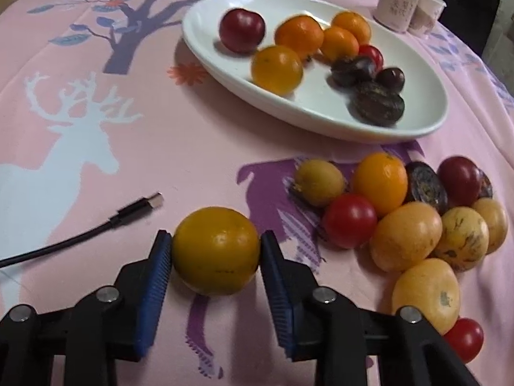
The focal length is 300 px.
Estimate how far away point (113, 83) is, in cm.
22.2
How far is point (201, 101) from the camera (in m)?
0.214
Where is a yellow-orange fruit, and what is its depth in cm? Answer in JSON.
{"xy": [216, 250], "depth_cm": 10.6}
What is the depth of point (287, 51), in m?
0.193
